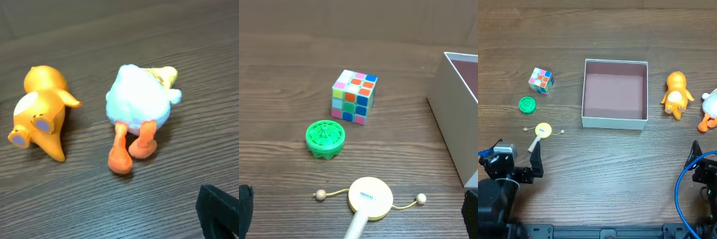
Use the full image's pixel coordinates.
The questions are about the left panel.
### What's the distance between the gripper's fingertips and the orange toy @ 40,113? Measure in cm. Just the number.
16.6

